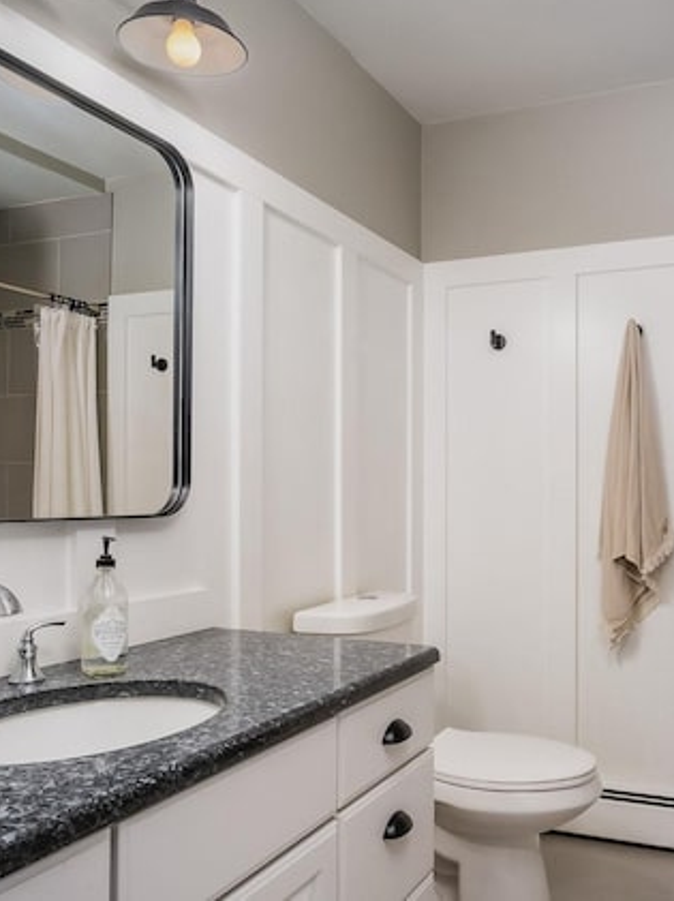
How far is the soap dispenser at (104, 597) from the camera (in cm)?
145.9
